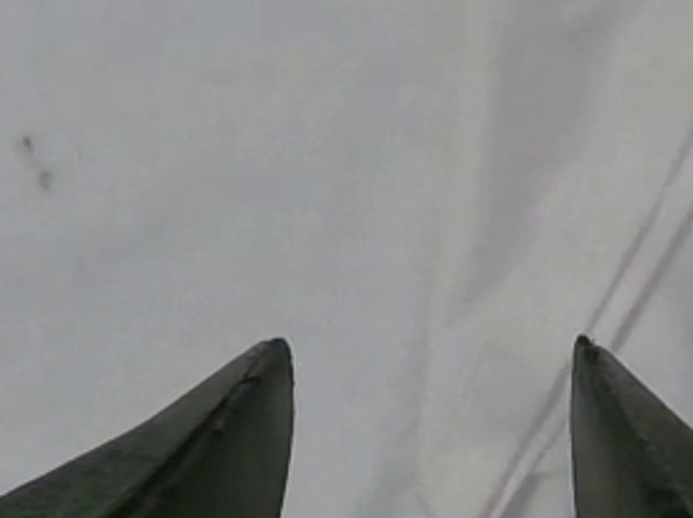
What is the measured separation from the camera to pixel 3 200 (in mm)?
300

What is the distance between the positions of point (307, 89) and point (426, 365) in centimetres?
7.7

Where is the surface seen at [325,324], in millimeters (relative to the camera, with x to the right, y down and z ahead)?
(-5, 18, 270)

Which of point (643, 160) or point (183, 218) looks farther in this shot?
point (183, 218)

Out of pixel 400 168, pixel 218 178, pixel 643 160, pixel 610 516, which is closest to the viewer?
pixel 610 516

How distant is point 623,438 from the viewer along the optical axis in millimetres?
101

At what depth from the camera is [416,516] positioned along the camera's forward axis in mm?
273

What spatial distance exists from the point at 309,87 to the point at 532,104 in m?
0.058

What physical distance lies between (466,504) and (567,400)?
1.66 inches

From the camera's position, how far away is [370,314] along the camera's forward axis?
0.264 metres

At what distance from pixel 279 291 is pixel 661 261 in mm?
102

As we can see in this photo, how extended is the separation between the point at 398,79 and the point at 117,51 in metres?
0.080

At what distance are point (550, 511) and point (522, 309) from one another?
0.182ft

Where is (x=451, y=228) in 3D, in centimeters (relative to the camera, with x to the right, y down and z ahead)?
(2.7, -0.8, 24.8)

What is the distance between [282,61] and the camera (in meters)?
0.255

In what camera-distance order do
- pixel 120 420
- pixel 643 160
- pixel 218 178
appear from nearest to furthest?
1. pixel 643 160
2. pixel 218 178
3. pixel 120 420

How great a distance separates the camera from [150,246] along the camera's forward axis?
0.285 m

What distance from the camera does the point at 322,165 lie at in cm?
25.8

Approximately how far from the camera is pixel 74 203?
0.955ft

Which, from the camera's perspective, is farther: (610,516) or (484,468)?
(484,468)

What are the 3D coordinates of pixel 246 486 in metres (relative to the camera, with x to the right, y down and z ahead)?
(-0.011, 0.027, 0.120)

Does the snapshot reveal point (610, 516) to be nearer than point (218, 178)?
Yes

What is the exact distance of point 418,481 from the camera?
0.270 metres
